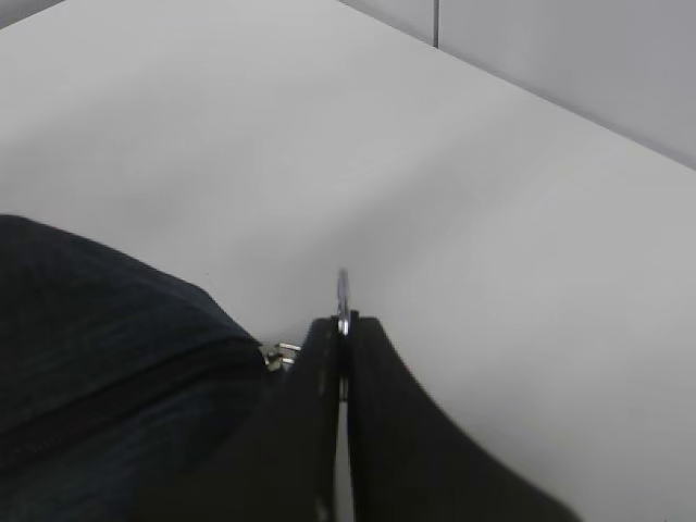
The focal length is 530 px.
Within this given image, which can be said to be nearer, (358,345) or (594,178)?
(358,345)

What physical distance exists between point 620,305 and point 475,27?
0.859 feet

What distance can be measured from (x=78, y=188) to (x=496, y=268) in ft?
1.040

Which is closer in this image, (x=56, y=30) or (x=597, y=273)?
(x=597, y=273)

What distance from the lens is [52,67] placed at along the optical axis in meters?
0.543

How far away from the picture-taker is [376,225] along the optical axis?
0.360 metres

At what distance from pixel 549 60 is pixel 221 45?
310mm

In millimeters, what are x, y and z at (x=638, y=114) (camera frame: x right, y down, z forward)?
(203, -89, 378)

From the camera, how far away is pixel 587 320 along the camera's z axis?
0.968 feet

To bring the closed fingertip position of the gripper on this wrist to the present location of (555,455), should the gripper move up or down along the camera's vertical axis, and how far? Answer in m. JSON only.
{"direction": "down", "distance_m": 0.073}

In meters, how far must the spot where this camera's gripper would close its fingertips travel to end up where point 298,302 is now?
0.211

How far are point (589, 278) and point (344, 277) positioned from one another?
0.474 feet

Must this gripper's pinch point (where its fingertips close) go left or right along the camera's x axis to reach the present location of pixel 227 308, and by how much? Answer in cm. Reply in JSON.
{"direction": "left", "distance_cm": 7.5}

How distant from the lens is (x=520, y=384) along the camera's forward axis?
27.4 centimetres

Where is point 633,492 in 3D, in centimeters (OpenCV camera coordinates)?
(12.3, 10.9, 23.4)

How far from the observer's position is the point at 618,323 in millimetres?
292

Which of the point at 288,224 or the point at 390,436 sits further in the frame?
the point at 288,224

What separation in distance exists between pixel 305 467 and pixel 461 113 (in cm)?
39.4

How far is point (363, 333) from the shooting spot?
106 millimetres

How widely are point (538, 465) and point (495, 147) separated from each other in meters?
0.229

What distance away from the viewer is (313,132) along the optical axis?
0.433 metres

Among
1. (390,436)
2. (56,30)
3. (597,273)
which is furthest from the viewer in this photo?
(56,30)

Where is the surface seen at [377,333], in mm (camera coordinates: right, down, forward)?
(6, 19, 107)

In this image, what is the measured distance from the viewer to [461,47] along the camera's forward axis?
0.471 metres

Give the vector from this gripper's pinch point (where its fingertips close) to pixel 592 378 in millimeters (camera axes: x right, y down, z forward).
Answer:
(123, 44, 151)

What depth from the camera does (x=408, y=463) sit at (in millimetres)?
67

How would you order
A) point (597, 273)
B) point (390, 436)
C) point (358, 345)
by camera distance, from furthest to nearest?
point (597, 273)
point (358, 345)
point (390, 436)
